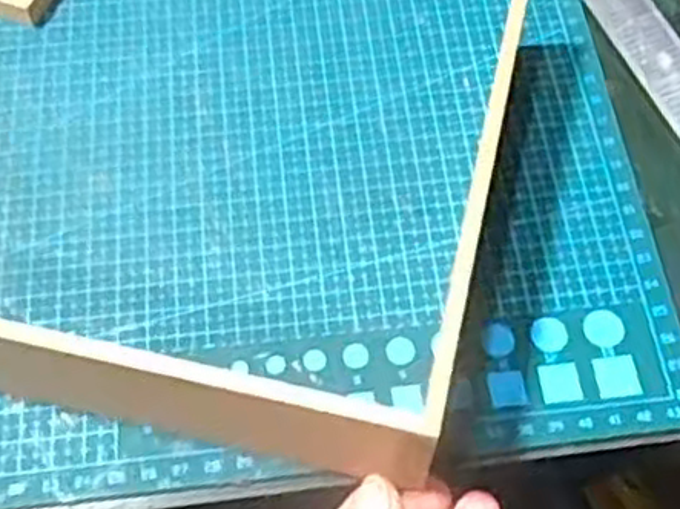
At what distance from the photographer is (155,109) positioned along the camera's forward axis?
37.8 centimetres

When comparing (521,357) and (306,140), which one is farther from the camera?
(306,140)

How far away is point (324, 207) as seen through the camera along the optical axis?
35.8cm

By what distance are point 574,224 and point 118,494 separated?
0.589 feet

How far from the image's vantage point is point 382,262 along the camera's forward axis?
34.9 cm

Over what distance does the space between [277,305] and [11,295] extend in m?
0.091

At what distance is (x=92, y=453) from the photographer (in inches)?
12.54

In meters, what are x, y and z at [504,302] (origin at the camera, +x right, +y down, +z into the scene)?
(0.057, 0.016, 0.341)

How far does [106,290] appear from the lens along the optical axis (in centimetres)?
34.4

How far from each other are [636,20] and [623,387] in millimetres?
160

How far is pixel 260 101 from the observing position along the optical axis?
14.88 inches

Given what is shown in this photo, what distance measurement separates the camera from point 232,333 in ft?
1.101

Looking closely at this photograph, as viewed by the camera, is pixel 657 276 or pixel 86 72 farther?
pixel 86 72

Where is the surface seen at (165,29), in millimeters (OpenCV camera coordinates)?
(-70, -91, 394)

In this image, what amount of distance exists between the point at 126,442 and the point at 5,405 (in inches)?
1.65

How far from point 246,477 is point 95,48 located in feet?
0.600

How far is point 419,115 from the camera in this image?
1.234 feet

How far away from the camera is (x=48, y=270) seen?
348 millimetres

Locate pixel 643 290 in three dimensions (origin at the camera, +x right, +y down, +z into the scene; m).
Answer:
(0.106, 0.012, 0.344)

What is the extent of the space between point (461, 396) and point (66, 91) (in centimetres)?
19.1
